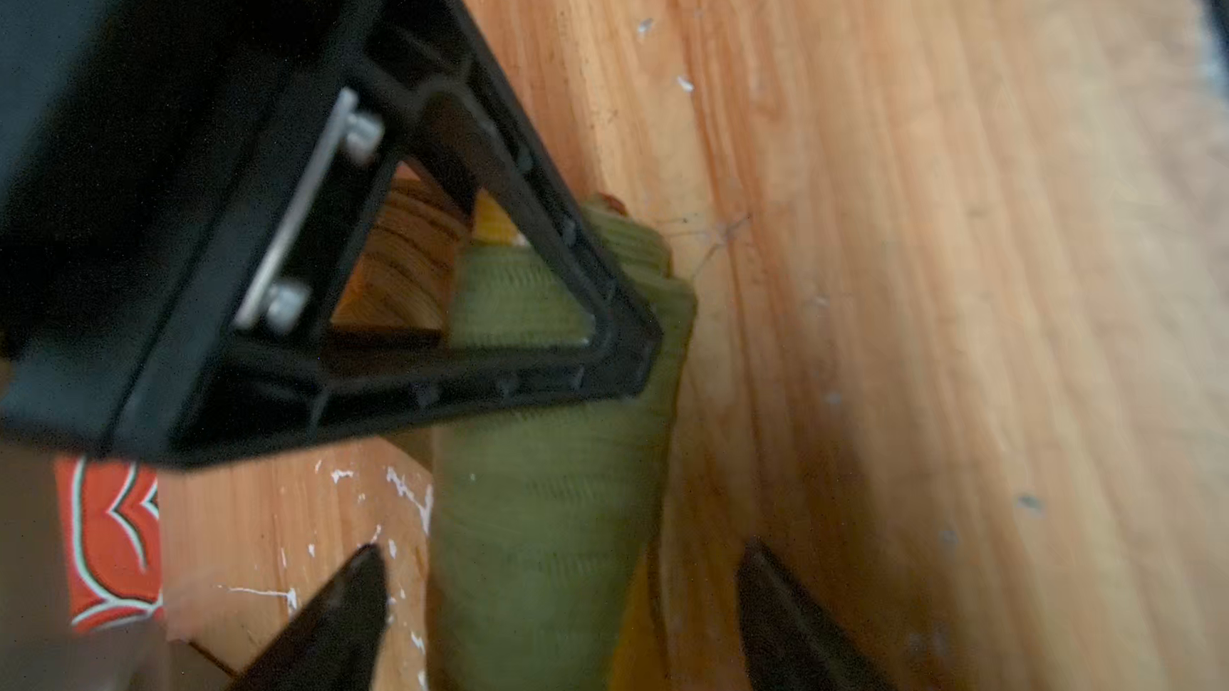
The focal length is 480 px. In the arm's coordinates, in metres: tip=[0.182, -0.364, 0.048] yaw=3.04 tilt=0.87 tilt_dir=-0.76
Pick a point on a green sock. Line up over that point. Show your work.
Green sock: at (542, 548)
Where the gripper would land: (550, 571)
Error right in the picture ≈ 0.004 m
Error up in the picture ≈ 0.007 m
Picture right, in the arm's axes = (cos(yaw), sin(yaw)) = (cos(3.04), sin(3.04)) = (-0.995, 0.101)
Picture up, in the arm's axes = (-sin(yaw), cos(yaw)) = (-0.101, -0.995)
Move = error right · picture right + error up · picture up = 0.004 · (-0.995, 0.101) + 0.007 · (-0.101, -0.995) = (-0.005, -0.007) m
Target = tip + move = (0.182, -0.364) + (-0.005, -0.007) = (0.177, -0.371) m
Length of the move = √((-0.005)² + (-0.007)²) = 0.009 m
Lined up to begin with (within 0.02 m)? 0.009 < 0.02, so yes
